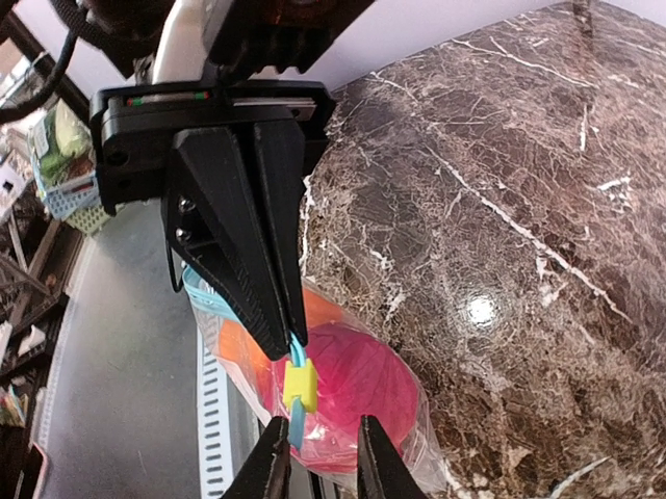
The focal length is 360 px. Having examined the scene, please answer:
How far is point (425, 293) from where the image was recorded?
281 mm

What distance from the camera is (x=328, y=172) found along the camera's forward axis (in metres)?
0.435

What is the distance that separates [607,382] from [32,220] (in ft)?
13.547

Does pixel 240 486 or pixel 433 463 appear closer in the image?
pixel 240 486

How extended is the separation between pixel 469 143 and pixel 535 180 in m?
0.092

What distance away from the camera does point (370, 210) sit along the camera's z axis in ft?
1.195

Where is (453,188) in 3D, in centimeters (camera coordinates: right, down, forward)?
(12.8, -6.1, 33.2)

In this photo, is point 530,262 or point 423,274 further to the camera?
point 423,274

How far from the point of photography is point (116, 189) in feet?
0.406

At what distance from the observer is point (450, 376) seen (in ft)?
0.762

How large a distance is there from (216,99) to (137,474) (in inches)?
14.37

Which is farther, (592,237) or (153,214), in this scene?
(153,214)

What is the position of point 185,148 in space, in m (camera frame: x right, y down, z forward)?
(-0.043, -0.032, 0.103)

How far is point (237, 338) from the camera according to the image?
0.179 meters

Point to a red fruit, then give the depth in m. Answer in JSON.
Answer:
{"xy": [358, 391], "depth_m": 0.137}

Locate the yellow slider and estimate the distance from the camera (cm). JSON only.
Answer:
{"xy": [302, 387], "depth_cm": 9.6}

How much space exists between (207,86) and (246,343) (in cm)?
12.2

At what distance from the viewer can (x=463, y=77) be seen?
0.440 m

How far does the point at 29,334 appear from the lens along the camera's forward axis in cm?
57.8
